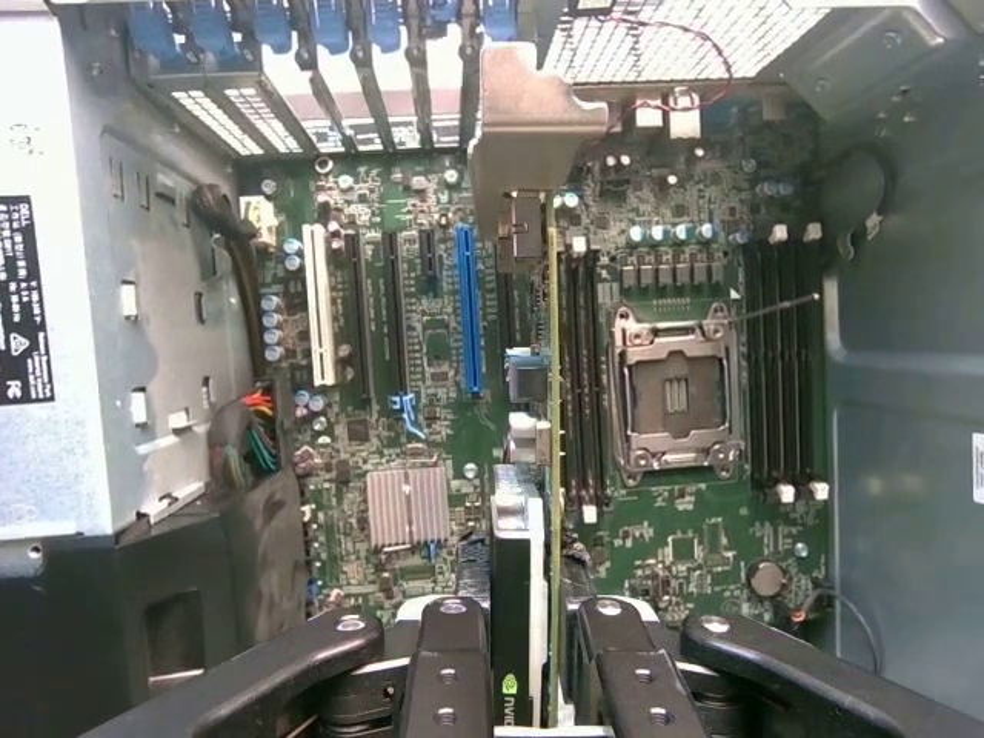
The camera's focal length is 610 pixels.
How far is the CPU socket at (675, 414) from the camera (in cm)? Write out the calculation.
Actual span ≈ 8.3 cm
Edge pixels: (670, 323), (679, 468)
Span in pixels = sqrt((679 - 670)^2 + (468 - 323)^2) = 145 px
Distance = focal length * actual span / span in pixels = 610 * 8.3 / 145 = 34.9 cm
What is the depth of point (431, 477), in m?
0.34
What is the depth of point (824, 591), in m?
0.35
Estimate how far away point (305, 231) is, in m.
0.32
